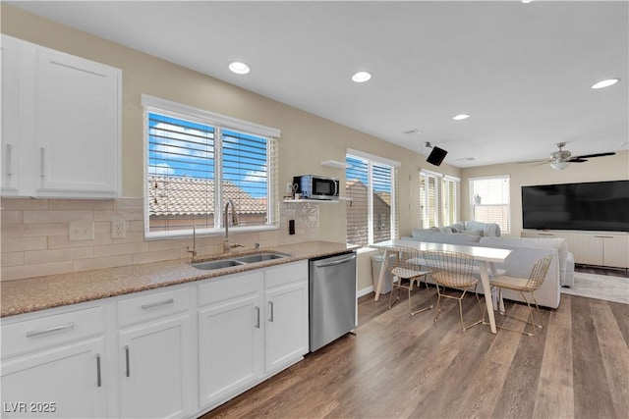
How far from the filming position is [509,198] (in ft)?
23.3

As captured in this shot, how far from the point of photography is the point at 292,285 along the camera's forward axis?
229cm

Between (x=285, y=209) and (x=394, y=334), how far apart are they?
1781 millimetres

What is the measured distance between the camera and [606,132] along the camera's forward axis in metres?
4.20

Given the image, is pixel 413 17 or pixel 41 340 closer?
pixel 41 340

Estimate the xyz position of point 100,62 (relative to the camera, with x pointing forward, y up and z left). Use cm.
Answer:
(191, 102, 148)

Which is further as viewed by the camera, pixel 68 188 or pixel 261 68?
pixel 261 68

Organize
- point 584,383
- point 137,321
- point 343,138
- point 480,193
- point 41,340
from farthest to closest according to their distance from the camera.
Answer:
point 480,193, point 343,138, point 584,383, point 137,321, point 41,340

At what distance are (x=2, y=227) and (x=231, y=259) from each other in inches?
54.8

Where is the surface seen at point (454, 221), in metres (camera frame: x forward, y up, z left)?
(7.54, -0.32, -3.83)

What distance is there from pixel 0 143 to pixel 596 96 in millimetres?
4836

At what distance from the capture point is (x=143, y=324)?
1.52 metres

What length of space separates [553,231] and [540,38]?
6215 mm

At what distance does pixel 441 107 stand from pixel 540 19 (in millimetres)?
1489

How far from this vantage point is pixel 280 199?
119 inches

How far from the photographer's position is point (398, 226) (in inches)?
200

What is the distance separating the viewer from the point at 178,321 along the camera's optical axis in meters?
1.65

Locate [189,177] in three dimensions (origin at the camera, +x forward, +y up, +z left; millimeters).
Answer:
(2389, 281, 1085)

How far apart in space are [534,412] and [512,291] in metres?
2.42

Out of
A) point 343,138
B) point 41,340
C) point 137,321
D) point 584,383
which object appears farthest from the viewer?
point 343,138

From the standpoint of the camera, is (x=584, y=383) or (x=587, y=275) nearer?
(x=584, y=383)

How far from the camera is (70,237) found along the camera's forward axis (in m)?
1.79

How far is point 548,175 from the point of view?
258 inches
